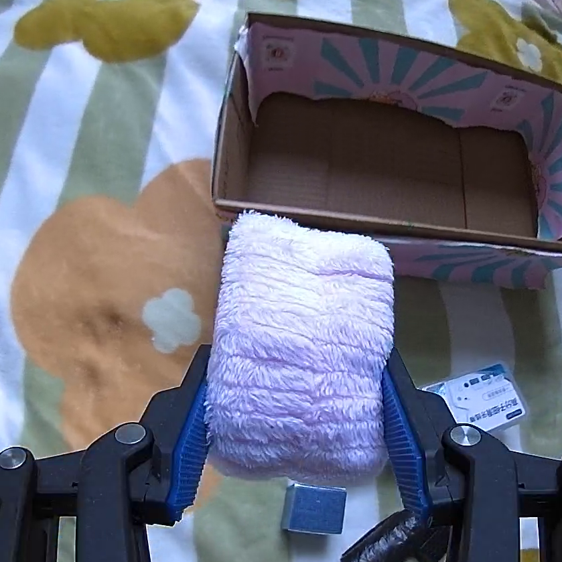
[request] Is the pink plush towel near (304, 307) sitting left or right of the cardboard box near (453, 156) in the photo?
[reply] left
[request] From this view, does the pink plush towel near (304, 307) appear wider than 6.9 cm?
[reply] nope
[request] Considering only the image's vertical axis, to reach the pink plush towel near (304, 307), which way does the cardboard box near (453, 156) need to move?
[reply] down
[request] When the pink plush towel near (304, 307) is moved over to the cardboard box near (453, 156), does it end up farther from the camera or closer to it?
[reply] farther
